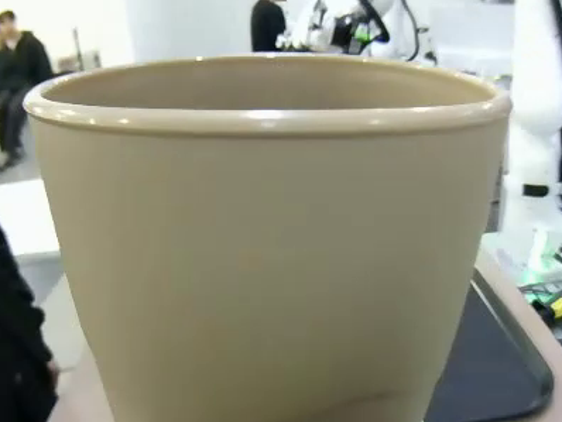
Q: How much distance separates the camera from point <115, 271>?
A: About 6.5 cm.
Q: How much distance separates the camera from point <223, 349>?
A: About 6.6 cm.
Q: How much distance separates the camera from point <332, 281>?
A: About 6.3 cm.
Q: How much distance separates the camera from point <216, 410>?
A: About 7.2 cm.
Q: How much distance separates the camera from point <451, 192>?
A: About 6.4 cm.
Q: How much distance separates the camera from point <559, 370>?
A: About 50.3 cm.
